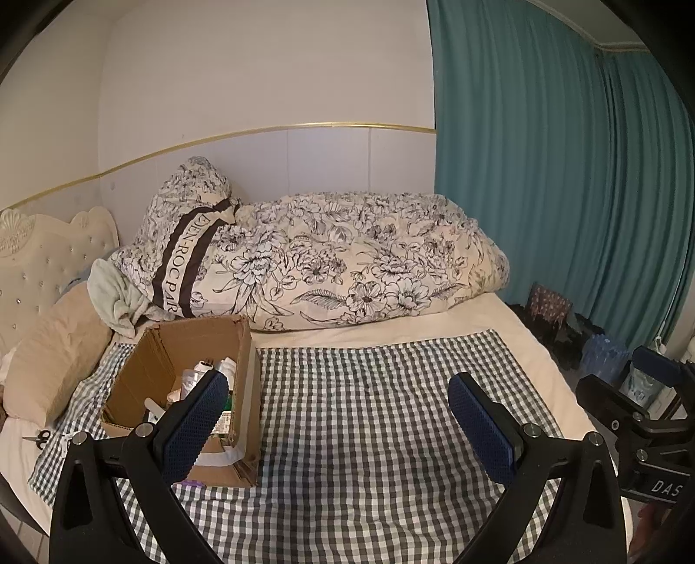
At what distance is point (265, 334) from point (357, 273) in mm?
284

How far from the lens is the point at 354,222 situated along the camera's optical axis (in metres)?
0.840

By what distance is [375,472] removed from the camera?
13.67 inches

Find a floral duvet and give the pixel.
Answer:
(348, 251)

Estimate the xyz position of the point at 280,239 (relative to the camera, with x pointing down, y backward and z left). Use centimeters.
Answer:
(-15.7, -70.5, 15.3)

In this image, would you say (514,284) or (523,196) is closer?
(523,196)

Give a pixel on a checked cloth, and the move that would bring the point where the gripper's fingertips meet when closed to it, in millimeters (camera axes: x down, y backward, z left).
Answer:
[369, 411], offset (175, -329, -61)

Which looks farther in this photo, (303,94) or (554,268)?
(554,268)

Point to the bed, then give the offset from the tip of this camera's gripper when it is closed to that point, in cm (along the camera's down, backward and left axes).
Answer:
(499, 317), offset (2.2, -54.3, -47.1)

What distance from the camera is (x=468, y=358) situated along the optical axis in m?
0.545

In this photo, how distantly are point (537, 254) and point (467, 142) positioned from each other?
92.5 centimetres

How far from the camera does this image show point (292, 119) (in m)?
1.070

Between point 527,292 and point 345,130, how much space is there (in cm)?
163.4

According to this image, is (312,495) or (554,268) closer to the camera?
(312,495)

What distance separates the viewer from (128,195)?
47.16 inches

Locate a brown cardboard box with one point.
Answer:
(186, 390)

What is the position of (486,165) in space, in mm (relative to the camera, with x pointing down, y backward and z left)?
(-728, -1176, -821)

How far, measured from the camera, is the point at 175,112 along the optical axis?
100.1 centimetres

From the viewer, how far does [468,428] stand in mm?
87

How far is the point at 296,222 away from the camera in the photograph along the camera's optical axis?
0.771 metres

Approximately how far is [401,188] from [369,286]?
2.620 ft
